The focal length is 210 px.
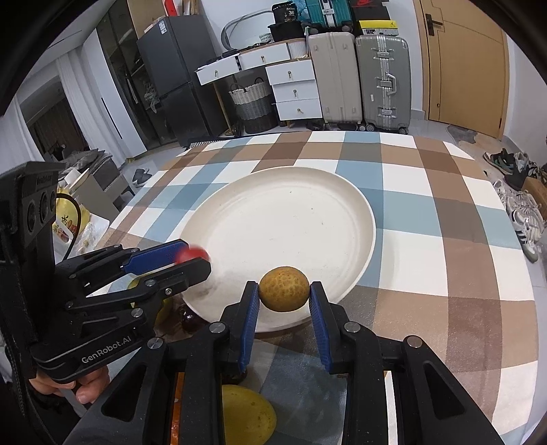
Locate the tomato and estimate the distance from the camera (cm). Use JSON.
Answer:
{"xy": [192, 254], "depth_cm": 15.7}

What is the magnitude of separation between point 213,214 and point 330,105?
1.43 metres

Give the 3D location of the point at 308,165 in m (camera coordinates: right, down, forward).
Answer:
(0.037, -0.104, 0.294)

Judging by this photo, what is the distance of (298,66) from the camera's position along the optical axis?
1.08 m

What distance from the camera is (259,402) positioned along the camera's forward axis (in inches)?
3.59

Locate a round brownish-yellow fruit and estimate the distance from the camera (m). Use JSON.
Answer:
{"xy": [283, 289], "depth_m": 0.111}

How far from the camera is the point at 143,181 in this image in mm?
1609

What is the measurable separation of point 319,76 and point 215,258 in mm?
1460

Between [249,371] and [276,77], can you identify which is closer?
[249,371]

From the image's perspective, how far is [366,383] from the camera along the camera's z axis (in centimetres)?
4.9

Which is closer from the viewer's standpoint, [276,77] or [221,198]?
[221,198]

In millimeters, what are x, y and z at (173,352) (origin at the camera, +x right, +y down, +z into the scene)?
(-44, 46, 66)

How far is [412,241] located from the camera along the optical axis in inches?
6.86

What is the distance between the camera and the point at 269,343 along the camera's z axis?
0.15 meters

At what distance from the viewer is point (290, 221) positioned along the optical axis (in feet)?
0.73

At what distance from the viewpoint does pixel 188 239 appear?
0.708ft

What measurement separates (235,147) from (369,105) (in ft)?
4.01

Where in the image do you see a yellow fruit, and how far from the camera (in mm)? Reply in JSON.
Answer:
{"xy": [246, 414], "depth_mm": 80}

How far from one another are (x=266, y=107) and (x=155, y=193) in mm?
1499

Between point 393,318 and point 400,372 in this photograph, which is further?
point 393,318
